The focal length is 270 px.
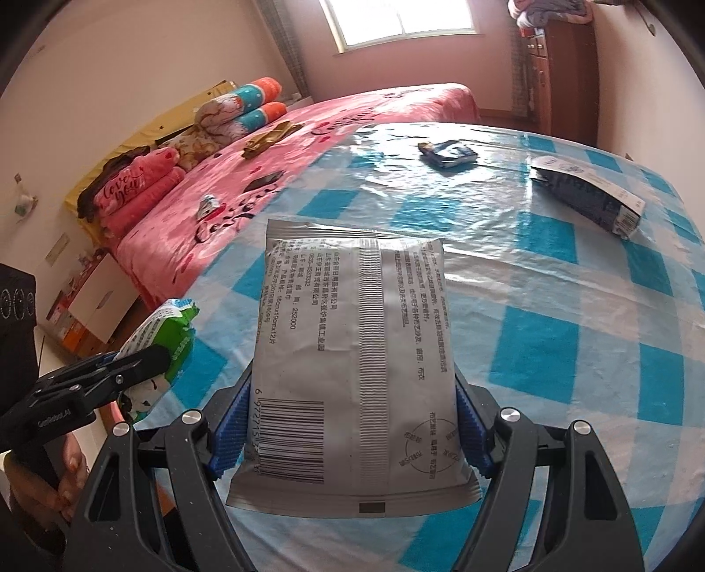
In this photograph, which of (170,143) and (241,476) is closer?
(241,476)

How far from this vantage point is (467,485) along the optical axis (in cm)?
7.5

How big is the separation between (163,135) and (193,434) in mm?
2490

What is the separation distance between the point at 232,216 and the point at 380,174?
1.591 ft

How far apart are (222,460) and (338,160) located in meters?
0.39

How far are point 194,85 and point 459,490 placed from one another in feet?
9.78

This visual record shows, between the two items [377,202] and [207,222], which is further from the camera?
[207,222]

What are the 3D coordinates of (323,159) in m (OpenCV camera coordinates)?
(-0.049, -0.205, 0.385)

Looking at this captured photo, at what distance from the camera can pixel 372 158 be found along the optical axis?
1.139 ft

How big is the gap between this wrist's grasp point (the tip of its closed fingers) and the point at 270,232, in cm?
8.4

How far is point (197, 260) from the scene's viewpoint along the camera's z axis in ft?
1.67

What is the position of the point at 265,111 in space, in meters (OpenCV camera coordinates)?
(-0.719, -1.439, 1.739)

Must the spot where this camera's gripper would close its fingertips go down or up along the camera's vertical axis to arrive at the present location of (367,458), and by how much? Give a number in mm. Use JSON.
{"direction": "down", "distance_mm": 20}

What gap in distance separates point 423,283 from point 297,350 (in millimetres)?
59

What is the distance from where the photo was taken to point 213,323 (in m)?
0.22

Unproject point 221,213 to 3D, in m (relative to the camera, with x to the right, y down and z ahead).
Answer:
(-0.388, -0.228, 0.702)

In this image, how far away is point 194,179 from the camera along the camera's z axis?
1.27m

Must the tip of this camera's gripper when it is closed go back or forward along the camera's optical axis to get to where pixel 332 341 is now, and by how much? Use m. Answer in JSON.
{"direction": "back", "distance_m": 0.030}

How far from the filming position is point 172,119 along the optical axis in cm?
157.7

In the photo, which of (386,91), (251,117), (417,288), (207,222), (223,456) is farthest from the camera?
(251,117)

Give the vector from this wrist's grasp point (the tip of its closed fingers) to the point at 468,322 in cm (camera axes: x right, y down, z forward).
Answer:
(7.0, -1.7, 3.2)

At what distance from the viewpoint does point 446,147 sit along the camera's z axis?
0.29m

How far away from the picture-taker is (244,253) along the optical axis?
27.5cm

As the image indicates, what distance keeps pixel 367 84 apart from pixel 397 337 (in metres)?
3.04

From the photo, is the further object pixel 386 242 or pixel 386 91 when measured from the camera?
pixel 386 91

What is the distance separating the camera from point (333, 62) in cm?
213.6

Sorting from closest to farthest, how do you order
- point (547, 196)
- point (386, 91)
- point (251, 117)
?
point (547, 196) < point (386, 91) < point (251, 117)
